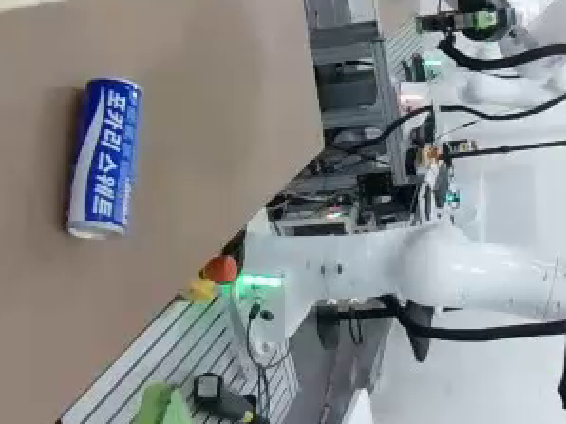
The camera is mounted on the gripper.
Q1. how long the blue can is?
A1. 139 mm

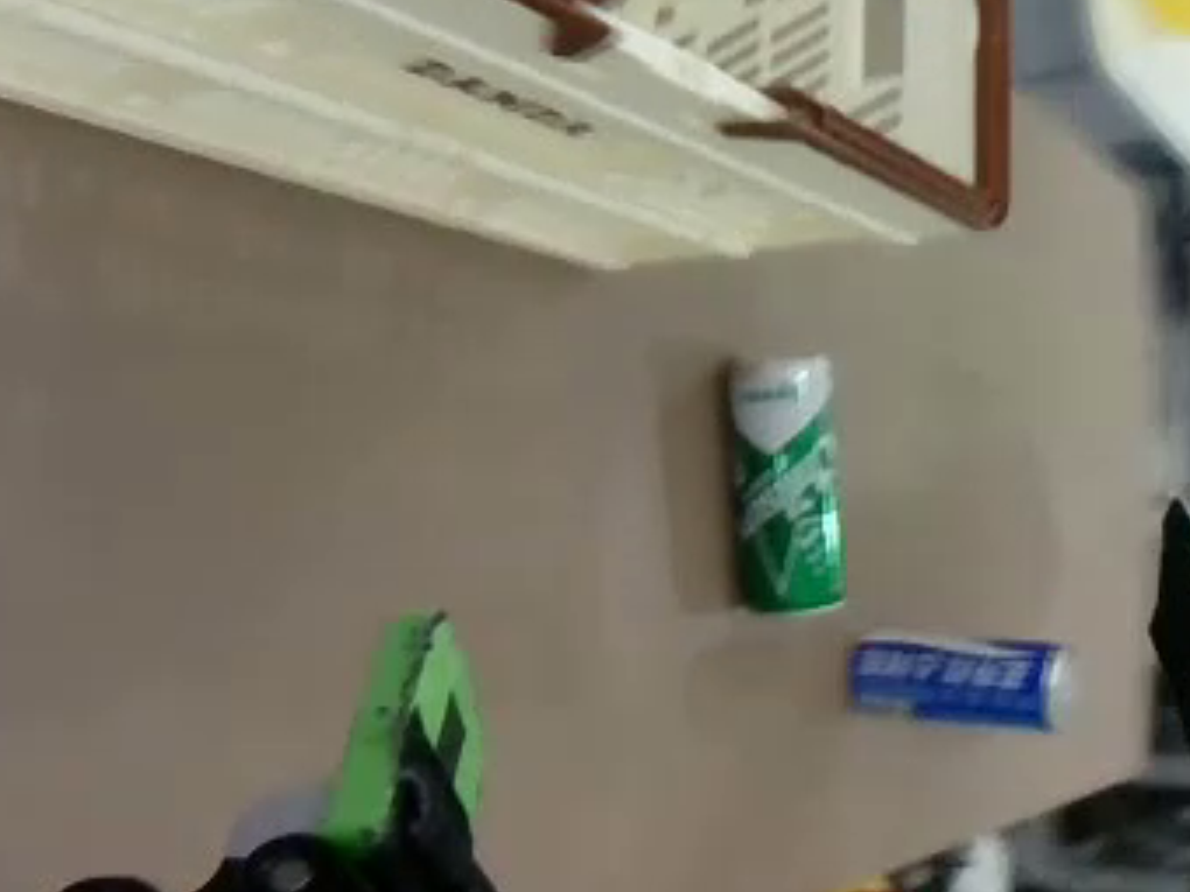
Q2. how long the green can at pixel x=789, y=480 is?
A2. 130 mm

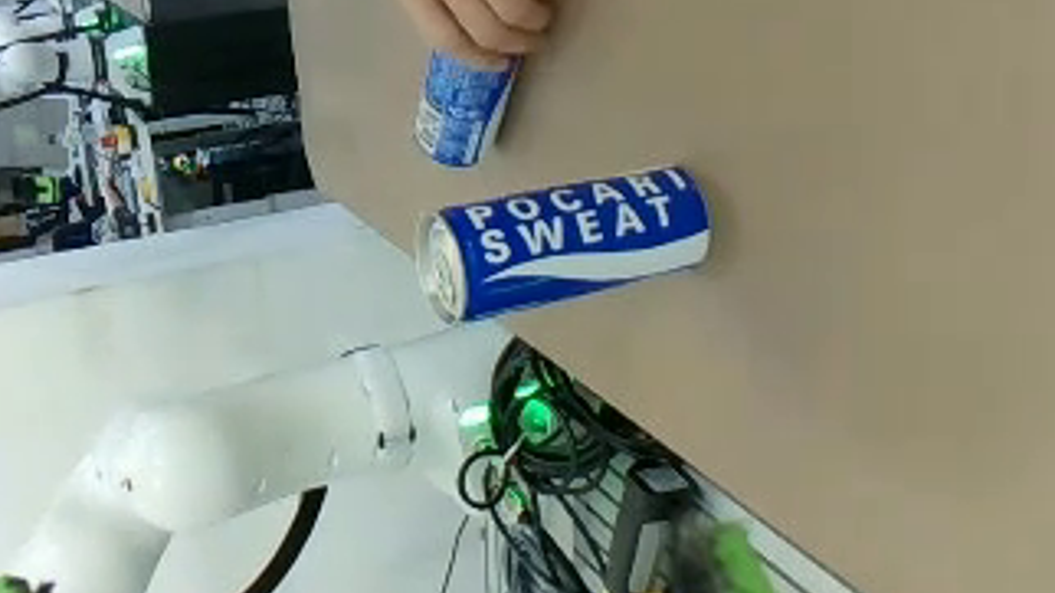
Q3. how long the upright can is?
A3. 138 mm

